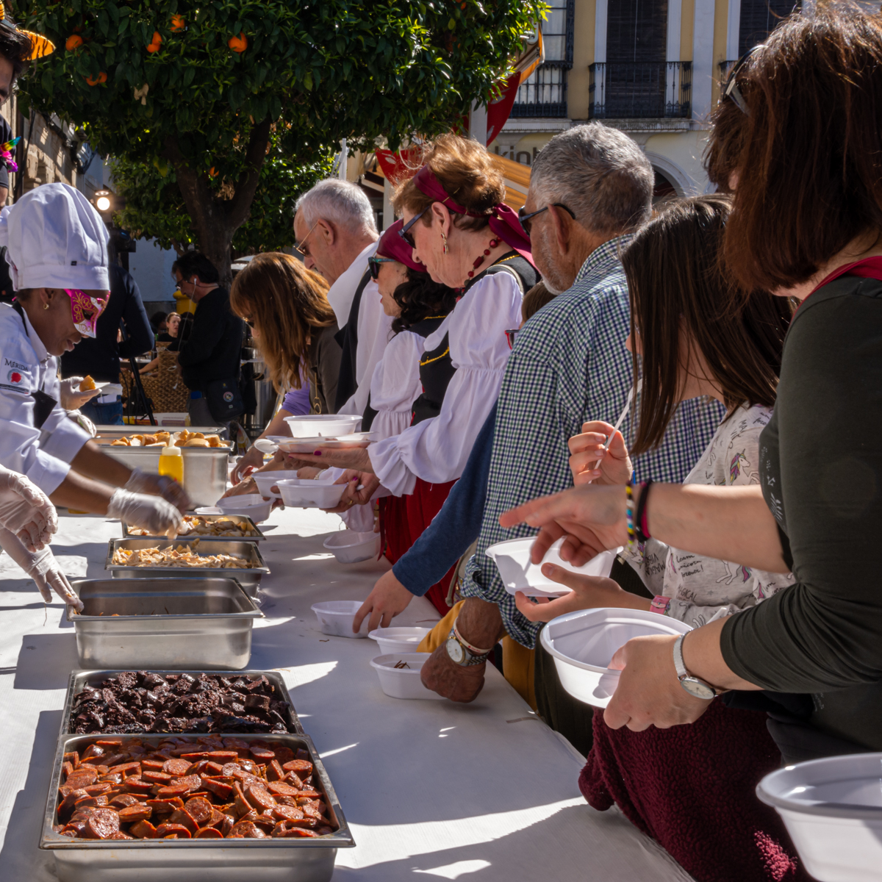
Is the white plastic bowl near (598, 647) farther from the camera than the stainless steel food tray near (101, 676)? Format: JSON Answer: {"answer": false}
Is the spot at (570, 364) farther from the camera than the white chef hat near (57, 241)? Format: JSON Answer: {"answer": false}
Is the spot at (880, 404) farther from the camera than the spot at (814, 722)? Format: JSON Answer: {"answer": false}
